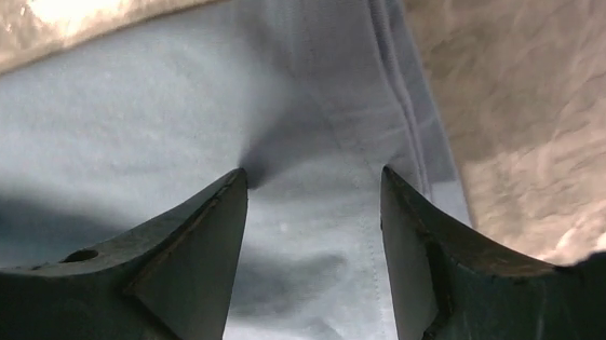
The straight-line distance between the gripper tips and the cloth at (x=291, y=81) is 3.8 cm.
